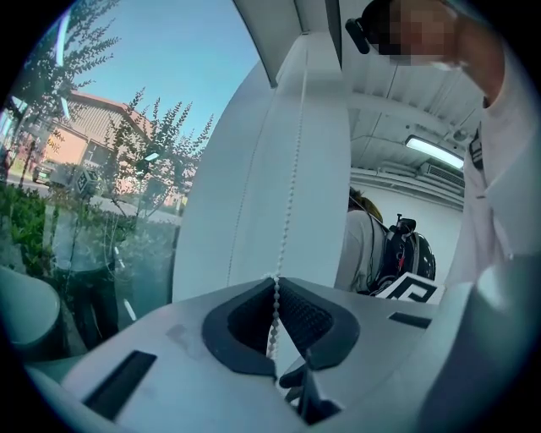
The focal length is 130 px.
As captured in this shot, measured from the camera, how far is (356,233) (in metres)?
0.441

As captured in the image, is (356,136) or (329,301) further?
(356,136)

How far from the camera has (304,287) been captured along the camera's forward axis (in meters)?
0.081

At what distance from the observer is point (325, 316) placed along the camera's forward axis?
0.052m

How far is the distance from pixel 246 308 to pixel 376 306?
72mm

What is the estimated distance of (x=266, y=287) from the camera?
0.085 m

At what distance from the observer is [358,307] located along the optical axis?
0.050m

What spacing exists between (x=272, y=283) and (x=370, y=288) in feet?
1.817

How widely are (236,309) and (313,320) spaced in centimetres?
4.4

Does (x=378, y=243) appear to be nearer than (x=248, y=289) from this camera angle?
No

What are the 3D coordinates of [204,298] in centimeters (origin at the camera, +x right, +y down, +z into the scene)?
(-4.0, 4.8, 6.2)

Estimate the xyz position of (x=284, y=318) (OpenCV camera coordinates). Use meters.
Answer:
(0.010, 0.083, 0.088)

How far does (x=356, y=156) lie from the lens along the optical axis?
80.88 inches

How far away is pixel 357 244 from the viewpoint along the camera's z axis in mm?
430

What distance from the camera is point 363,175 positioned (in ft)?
6.592

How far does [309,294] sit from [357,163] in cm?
300.5
